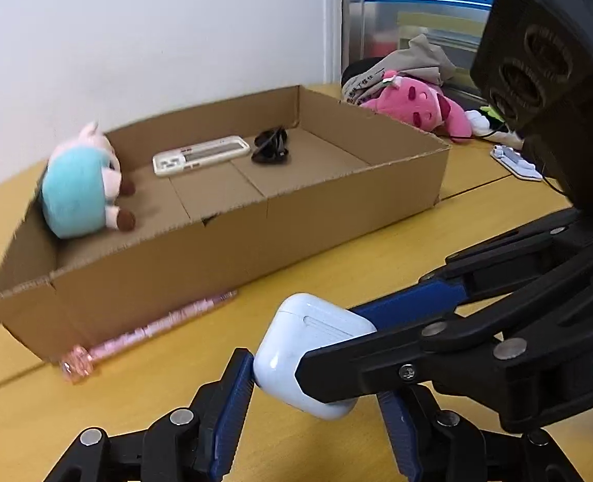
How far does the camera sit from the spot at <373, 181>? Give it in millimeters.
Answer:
262 mm
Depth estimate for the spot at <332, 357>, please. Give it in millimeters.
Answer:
91 mm
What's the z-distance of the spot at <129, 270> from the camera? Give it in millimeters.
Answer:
184 mm
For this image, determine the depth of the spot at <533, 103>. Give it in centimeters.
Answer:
8.5 cm
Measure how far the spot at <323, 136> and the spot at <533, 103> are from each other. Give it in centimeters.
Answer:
45.9 cm
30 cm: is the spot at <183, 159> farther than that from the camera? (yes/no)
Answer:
yes
